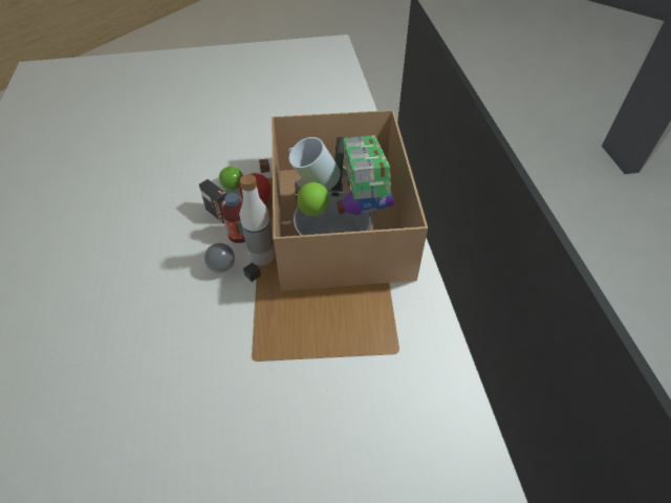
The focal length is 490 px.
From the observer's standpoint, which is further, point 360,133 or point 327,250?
point 360,133

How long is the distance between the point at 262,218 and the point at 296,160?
0.177 meters

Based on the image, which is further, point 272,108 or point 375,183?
point 272,108

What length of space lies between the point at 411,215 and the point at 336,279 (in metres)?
0.217

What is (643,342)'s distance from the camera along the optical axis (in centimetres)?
182.4

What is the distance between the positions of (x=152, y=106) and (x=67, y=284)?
0.685 meters

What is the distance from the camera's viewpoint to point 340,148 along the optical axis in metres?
1.197

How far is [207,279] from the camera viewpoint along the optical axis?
1095mm

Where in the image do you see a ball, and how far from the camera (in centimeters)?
[219, 258], 105.9 centimeters

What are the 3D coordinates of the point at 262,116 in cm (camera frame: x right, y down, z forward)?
(-22.0, -40.7, 149.2)

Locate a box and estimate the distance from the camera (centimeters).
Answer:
[213, 198], 115.5 centimeters

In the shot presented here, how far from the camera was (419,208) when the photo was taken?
99.6cm

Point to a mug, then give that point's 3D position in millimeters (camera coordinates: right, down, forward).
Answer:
(320,168), at (-33, -180, 1067)

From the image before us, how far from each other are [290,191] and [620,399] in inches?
33.44

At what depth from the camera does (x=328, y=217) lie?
1.192 meters

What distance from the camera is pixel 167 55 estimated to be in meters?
1.733

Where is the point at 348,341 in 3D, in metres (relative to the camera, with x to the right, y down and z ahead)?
(0.026, 0.180, 0.992)

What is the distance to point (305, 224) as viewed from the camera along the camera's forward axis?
1.166 metres

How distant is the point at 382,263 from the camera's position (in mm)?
1031
